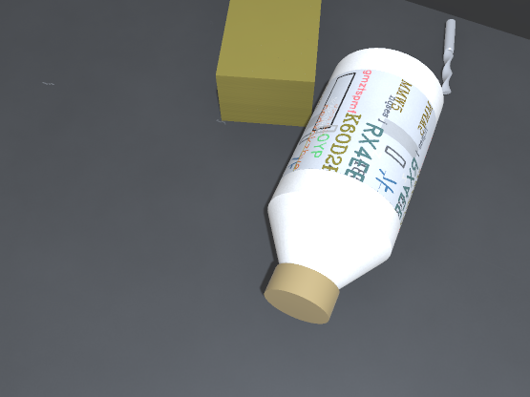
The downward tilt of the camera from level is 59 deg.
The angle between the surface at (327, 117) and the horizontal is 39 deg.
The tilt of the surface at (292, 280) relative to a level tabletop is 17 deg.
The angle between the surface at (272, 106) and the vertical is 0 deg.
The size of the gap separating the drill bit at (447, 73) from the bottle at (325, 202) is 4 cm.
